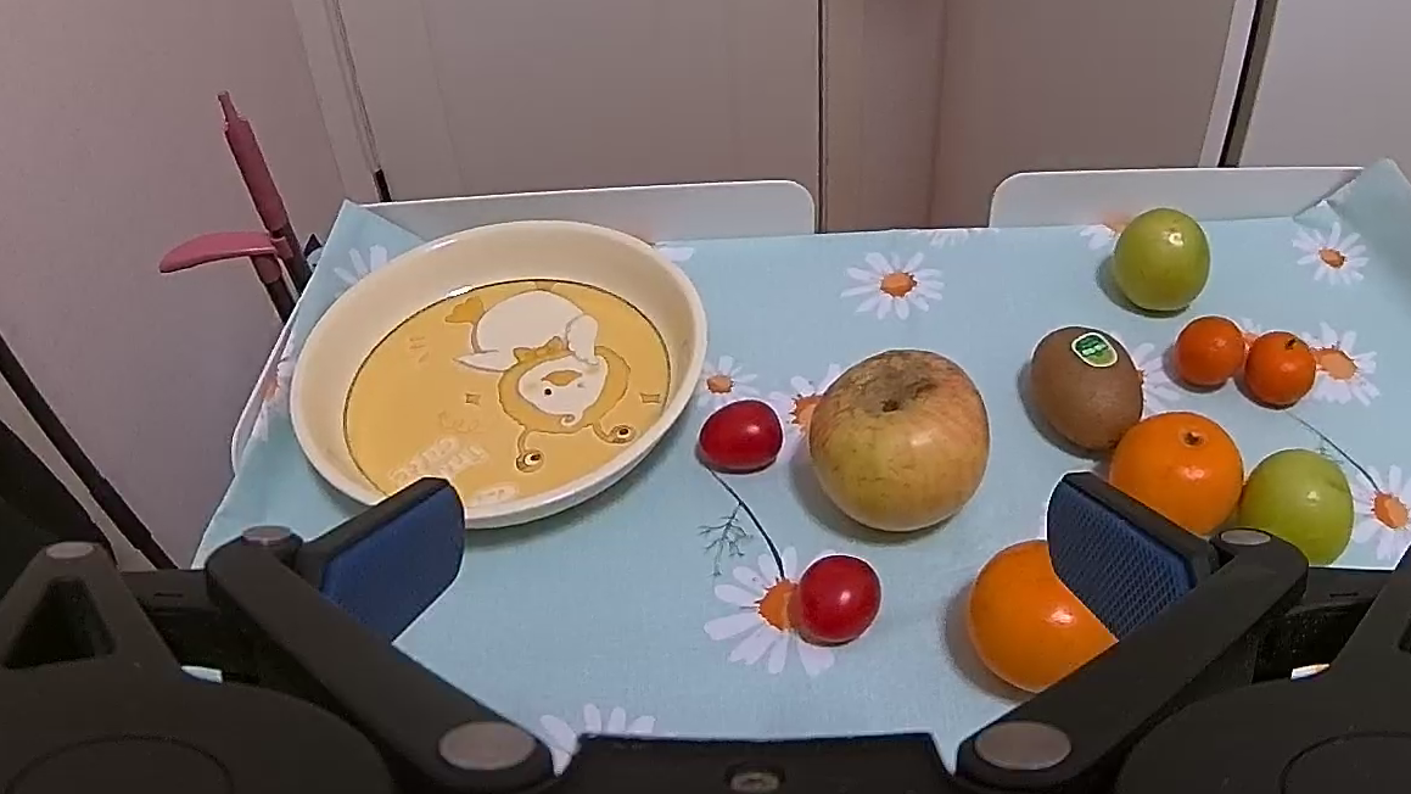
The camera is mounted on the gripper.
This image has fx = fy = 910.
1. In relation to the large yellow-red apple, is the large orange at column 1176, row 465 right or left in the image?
Right.
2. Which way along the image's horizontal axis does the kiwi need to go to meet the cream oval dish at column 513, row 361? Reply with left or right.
Left.
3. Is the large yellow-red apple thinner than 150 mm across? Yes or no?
Yes.
